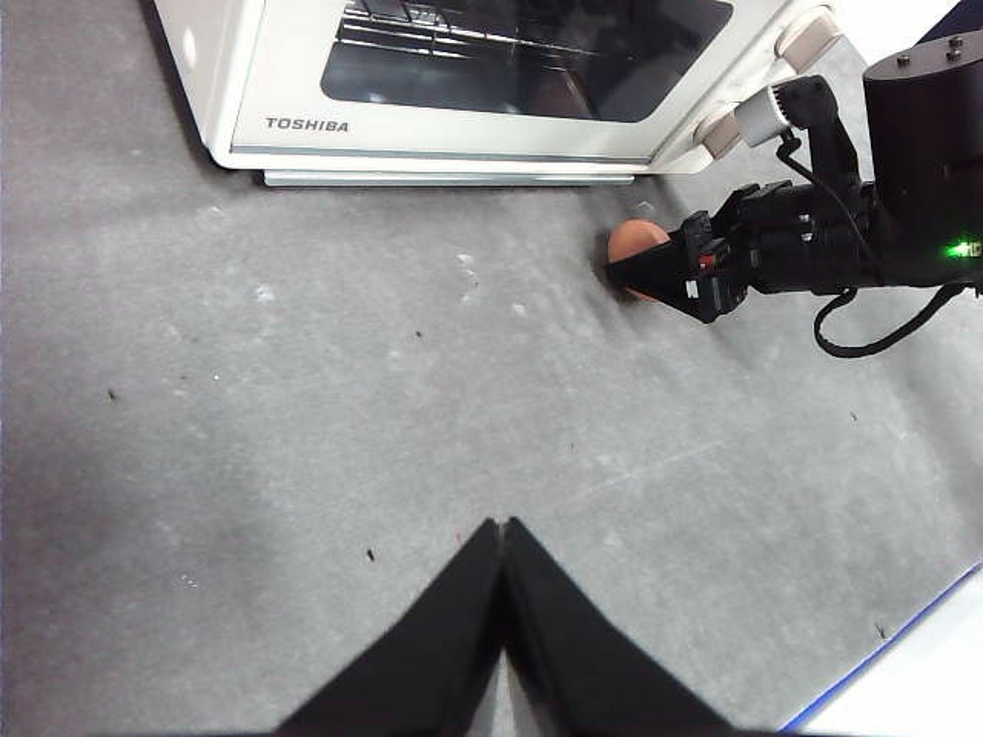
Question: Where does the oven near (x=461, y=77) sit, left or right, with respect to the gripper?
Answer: left

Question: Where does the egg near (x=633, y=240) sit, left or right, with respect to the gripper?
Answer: right

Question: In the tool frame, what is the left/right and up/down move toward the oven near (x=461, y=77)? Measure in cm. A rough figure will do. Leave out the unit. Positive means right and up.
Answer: [-2, 9]

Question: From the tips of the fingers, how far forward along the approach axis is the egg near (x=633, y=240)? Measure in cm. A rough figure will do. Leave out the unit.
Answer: 35

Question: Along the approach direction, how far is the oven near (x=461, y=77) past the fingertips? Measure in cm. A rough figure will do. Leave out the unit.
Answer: 28

